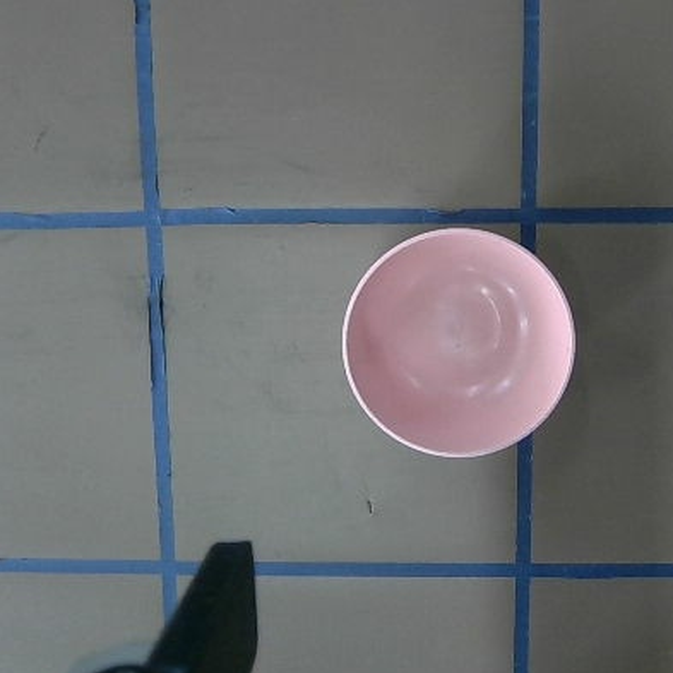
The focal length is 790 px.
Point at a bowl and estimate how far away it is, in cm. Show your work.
Location: (456, 338)
Endpoints: (343, 342), (574, 342)
Size in the image = 574 − 343 = 231 px
True size ≈ 13.4 cm
Distance from the camera = focal length × true size ÷ size in the image = 790 × 13.4 ÷ 231 = 45.8 cm
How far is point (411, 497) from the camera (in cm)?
52.8
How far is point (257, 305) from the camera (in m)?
0.51
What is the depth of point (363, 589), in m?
0.54
